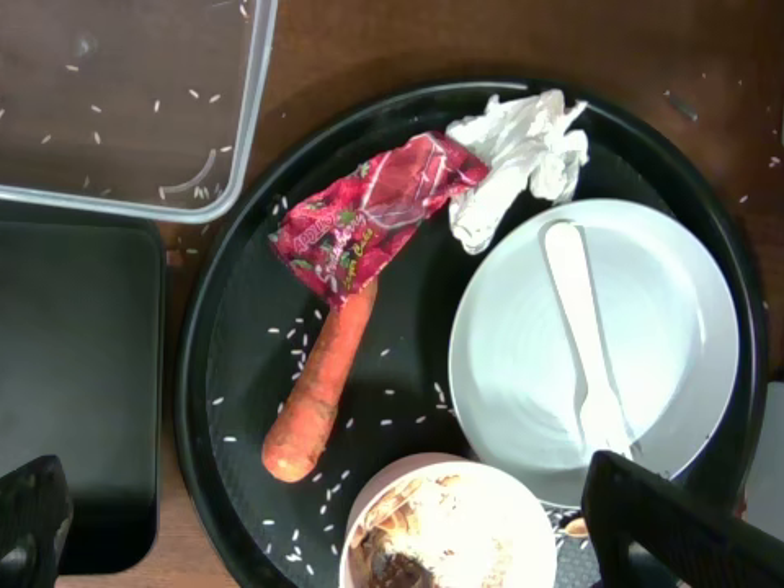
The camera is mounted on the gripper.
**What left-right and up-down translation of the end effector aligns it with the tub located at 36,98, leaving depth alone, in metres?**
Left: 0.161 metres; up: 0.042 metres.

**What distance separates the tub located at 36,98 from the camera, in metres?**
0.288 metres.

